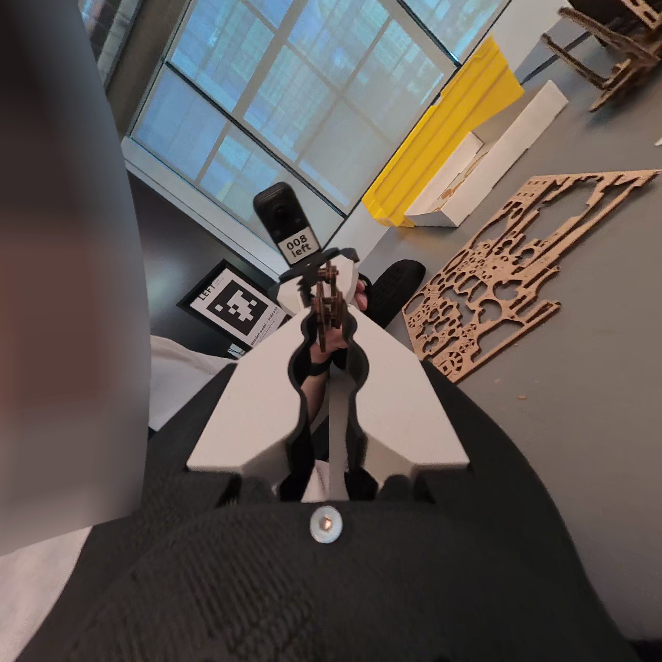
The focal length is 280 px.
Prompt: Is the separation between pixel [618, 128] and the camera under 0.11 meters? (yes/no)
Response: no

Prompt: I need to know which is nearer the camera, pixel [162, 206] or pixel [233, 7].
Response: pixel [162, 206]

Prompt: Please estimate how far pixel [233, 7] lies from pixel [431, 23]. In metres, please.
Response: about 1.68 meters

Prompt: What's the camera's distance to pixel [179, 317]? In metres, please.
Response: about 1.54 meters

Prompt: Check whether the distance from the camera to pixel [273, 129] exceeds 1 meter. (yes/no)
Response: yes

